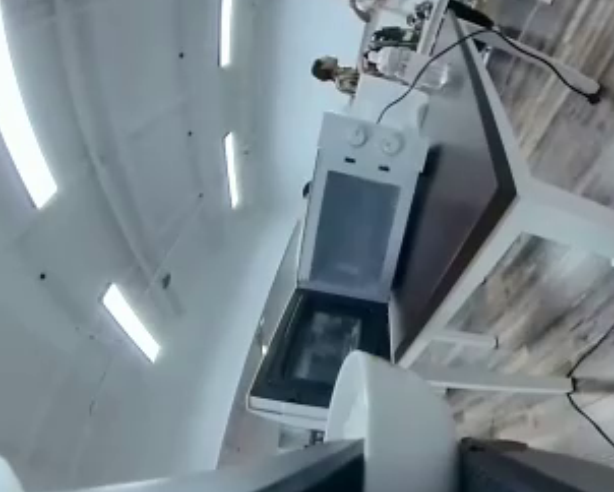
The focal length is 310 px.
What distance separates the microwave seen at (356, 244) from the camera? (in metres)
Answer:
0.76 metres
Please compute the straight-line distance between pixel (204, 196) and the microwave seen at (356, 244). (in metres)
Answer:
4.61 metres
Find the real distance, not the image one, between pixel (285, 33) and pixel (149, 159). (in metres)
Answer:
2.33 metres
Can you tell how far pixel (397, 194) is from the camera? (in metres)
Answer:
0.70 metres
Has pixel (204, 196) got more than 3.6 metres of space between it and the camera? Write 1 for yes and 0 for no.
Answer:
1
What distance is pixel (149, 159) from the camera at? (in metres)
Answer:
3.60 metres
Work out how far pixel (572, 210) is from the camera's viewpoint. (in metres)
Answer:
0.27 metres
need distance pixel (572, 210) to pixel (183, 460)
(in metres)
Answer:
4.36 metres
